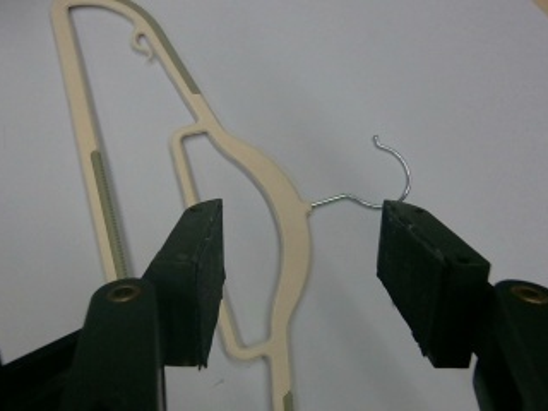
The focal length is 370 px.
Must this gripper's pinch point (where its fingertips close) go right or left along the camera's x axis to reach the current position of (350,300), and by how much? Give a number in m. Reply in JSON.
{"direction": "right", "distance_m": 0.040}

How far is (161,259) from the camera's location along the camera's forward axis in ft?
0.240

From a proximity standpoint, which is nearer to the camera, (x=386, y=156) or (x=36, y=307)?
(x=36, y=307)

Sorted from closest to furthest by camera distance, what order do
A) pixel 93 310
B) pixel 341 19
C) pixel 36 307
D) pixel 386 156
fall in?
pixel 93 310 → pixel 36 307 → pixel 386 156 → pixel 341 19

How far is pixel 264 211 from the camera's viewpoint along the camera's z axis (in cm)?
24.7

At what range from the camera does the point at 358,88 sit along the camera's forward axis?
0.916 ft

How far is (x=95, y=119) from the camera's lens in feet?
0.839

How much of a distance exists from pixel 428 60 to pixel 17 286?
328mm

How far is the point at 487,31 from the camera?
304 mm

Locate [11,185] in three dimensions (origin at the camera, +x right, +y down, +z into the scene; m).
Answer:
(-0.170, -0.013, 0.238)

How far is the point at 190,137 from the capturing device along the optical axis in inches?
10.14

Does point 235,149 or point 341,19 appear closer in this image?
point 235,149

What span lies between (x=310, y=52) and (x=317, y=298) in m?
0.183

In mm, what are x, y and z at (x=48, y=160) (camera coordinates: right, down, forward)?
(-150, -30, 245)

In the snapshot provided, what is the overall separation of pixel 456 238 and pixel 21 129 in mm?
276

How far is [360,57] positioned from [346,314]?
0.628 feet

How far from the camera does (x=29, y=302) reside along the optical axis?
22.0cm

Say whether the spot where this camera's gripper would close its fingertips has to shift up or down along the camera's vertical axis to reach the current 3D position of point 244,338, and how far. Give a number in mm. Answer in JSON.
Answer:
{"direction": "down", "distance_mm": 73}

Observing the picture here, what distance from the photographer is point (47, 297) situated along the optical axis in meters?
0.221

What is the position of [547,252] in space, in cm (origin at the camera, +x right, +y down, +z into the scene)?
(18.7, 3.2, 25.4)

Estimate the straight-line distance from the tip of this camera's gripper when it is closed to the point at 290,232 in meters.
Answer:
0.130

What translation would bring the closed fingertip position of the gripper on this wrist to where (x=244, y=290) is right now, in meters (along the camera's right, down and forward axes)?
(-0.026, 0.046, 0.119)

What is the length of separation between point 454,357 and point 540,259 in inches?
8.94

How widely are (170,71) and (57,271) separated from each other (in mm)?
157

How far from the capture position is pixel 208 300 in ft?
0.263

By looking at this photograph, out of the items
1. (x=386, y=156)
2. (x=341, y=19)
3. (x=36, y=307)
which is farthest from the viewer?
(x=341, y=19)

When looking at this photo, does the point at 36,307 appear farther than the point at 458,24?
No
